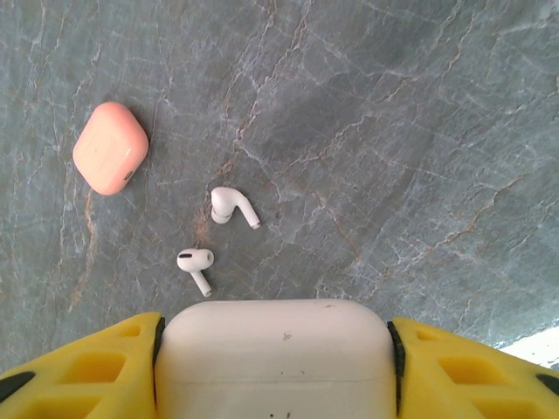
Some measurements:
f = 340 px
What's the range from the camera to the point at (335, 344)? 7.2 cm
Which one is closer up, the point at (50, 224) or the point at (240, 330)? the point at (240, 330)
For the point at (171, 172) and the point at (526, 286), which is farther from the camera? the point at (171, 172)
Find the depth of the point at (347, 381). 7.1 cm
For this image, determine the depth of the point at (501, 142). 14.1 cm
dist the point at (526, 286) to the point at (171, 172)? 20.2 cm
